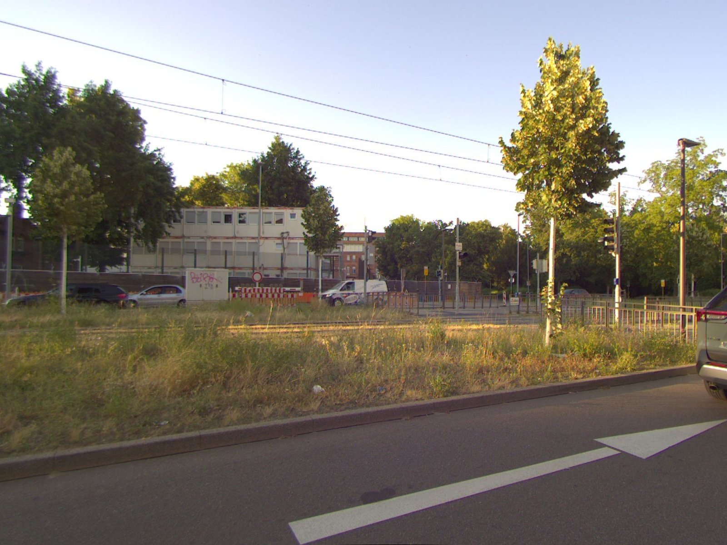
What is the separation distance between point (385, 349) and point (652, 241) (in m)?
66.7

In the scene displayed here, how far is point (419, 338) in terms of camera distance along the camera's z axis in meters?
9.49

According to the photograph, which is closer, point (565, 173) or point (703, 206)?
point (565, 173)

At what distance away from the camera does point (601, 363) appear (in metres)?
7.01

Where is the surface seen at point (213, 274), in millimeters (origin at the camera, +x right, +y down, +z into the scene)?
(-8334, 111, 25748)

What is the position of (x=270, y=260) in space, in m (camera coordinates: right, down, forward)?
(-8.87, -1.12, 43.70)

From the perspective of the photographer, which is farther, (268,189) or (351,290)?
(268,189)

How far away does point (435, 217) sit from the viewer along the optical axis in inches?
2762

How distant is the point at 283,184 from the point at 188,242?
42.9ft

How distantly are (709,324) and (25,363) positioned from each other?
353 inches

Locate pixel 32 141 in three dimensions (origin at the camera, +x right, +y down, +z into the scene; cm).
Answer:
(-2112, -806, 3037)

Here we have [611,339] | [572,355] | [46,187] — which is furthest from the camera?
[46,187]

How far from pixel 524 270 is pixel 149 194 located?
61.4 metres

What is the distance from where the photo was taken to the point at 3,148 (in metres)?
34.3

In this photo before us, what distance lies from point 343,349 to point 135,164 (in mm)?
31474

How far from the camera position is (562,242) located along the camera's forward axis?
61.1 m

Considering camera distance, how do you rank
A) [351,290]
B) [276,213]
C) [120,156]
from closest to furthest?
[351,290] → [120,156] → [276,213]

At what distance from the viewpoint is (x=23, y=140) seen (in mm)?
30846

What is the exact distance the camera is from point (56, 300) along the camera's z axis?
16863 mm

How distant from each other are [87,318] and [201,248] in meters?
30.3

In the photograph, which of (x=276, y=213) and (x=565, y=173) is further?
(x=276, y=213)

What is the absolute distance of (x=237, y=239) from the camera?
43.9 m

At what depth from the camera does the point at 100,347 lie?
8.06 metres
